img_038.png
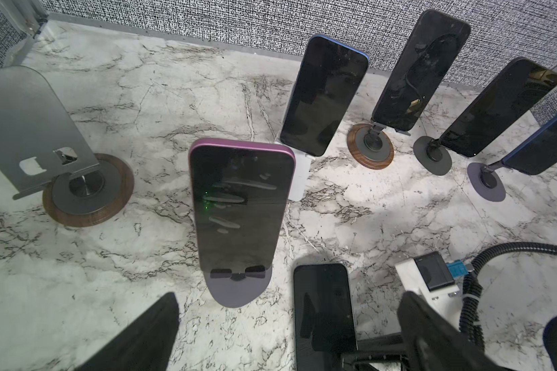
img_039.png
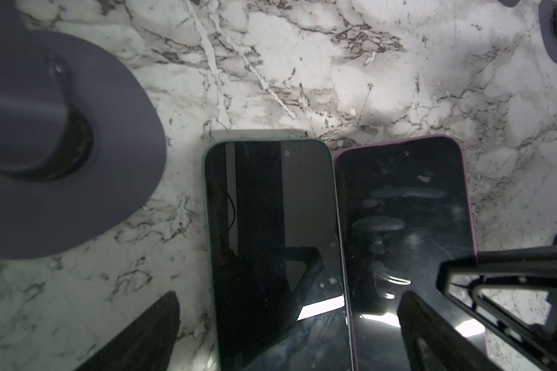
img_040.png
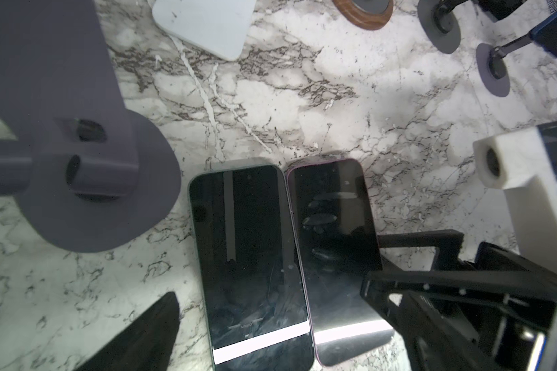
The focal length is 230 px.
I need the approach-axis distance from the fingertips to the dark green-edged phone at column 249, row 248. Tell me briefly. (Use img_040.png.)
Roughly 6.1 centimetres ahead of the tips.

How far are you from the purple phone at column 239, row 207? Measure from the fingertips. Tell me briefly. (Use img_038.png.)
9.5 centimetres in a straight line.

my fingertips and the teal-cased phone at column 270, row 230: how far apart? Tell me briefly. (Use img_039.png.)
Around 3.3 centimetres, I'd say.

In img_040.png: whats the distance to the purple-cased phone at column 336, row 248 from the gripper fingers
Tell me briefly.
10.2 centimetres.

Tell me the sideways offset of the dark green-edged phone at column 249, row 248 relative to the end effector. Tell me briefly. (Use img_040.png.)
2.6 centimetres left or so.

